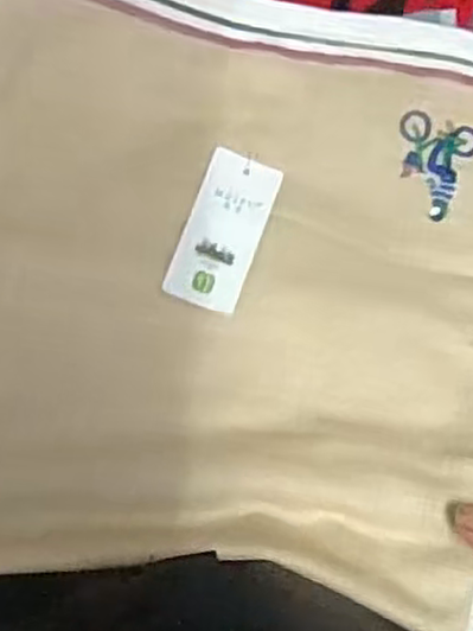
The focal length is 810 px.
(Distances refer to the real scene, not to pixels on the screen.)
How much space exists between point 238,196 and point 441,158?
0.10 m

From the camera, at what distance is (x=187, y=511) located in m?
0.35

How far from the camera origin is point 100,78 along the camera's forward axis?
38.4 cm

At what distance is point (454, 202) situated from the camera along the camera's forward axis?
40.9cm

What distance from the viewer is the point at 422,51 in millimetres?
418

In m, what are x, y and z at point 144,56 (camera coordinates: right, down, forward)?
(-0.041, -0.109, 0.390)

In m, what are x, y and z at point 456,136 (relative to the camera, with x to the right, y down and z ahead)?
(0.105, -0.081, 0.412)

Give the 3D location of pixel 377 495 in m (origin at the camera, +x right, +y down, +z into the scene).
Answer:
(0.064, 0.081, 0.357)

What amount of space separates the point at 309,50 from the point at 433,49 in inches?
2.31

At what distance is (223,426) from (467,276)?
139 millimetres

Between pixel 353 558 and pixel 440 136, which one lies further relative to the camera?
pixel 440 136

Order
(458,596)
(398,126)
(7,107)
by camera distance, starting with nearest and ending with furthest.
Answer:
(458,596) → (7,107) → (398,126)

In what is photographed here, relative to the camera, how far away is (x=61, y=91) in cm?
37.8

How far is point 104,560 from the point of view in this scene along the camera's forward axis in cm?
34.6

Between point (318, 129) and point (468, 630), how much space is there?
24.1cm

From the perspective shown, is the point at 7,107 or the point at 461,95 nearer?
the point at 7,107

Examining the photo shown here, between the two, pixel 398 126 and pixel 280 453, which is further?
pixel 398 126

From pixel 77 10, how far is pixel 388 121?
0.483 feet

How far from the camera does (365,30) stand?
16.39 inches

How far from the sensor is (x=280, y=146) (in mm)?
405

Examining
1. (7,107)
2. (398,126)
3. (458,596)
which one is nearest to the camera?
(458,596)

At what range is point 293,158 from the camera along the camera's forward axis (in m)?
0.41
